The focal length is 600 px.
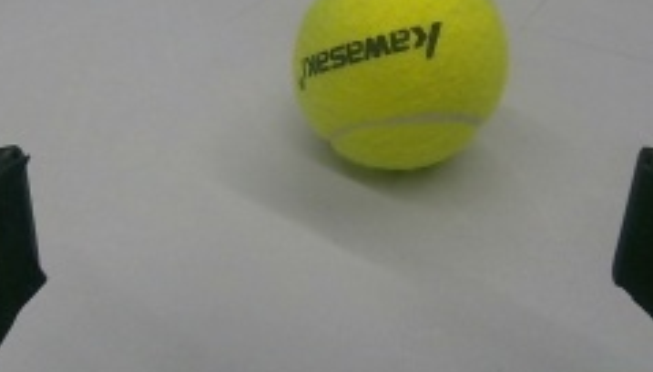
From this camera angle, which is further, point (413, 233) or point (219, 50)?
point (219, 50)

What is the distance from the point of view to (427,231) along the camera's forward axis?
182 mm

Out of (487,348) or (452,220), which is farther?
(452,220)

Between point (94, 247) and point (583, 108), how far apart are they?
0.18m

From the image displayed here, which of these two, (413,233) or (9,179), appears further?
(413,233)

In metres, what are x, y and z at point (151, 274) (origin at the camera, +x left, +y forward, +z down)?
(0.049, 0.164, 0.025)

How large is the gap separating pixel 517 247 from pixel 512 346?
0.03m

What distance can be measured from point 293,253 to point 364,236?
0.072 ft

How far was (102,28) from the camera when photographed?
27.2cm

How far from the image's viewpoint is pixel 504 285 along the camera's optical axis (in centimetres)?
16.7

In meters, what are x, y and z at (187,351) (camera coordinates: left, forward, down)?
(0.035, 0.147, 0.041)

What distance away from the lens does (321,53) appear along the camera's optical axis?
168 millimetres

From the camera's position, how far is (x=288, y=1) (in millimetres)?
298

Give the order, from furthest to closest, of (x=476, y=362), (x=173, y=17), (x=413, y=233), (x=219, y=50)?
(x=173, y=17)
(x=219, y=50)
(x=413, y=233)
(x=476, y=362)

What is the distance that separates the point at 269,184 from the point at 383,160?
0.04 metres

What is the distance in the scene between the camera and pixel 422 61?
0.521 ft

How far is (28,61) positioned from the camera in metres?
0.25

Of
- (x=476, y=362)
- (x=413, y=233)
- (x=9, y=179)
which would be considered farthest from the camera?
(x=413, y=233)

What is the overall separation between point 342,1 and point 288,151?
0.06m

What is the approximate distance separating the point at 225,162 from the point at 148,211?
0.03m

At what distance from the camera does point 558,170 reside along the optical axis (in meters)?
0.20

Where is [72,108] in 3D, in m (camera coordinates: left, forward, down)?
(0.099, 0.223, -0.030)

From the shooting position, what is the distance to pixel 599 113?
230mm
